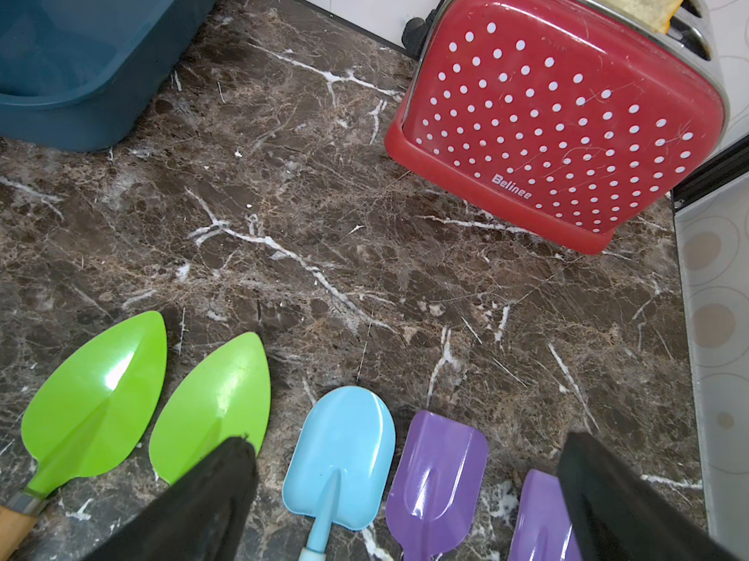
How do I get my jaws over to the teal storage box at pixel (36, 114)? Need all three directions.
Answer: left by 27 cm, up by 7 cm and forward by 19 cm
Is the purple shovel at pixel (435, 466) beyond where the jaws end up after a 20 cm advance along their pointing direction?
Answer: no
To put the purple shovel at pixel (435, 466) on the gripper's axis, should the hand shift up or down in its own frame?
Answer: down
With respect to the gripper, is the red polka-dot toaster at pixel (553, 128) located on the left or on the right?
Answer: right
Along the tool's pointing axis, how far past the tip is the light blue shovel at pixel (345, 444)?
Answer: 11 cm
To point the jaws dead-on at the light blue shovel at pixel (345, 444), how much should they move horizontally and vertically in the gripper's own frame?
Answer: left by 5 cm and down by 14 cm
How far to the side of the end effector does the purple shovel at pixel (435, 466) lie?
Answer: right by 2 cm
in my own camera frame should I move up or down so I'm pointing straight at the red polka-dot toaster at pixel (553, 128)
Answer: up
